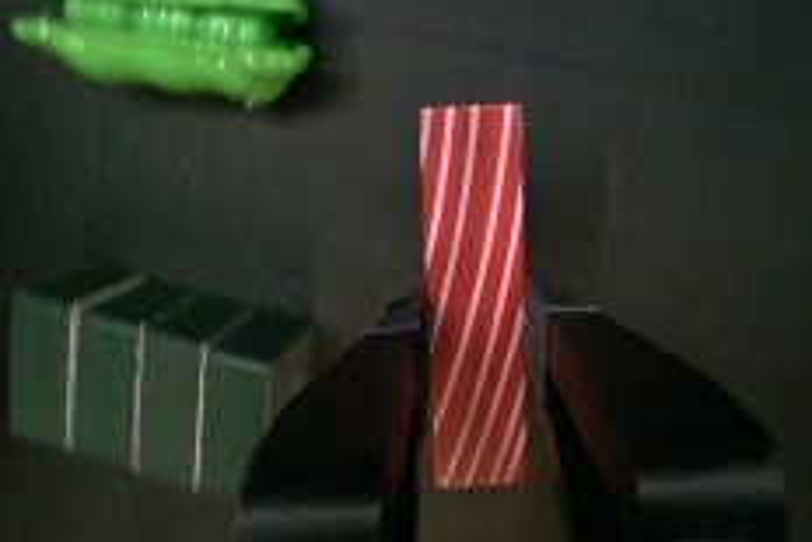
Out of the roll at (145,372) and the salmon at (474,288), which is closer in?
A: the salmon
B: the roll
-> A
check: width of the salmon at (474,288) < 4 centimeters?
A: Yes
B: No
-> A
distance camera the peas at (166,22)
A: 31 centimeters
B: 17 centimeters
-> B
Estimate, in the real 3D scene, the distance from the peas at (166,22) to the roll at (145,372).
A: 8 centimeters
B: 2 centimeters
C: 17 centimeters
D: 4 centimeters
-> A
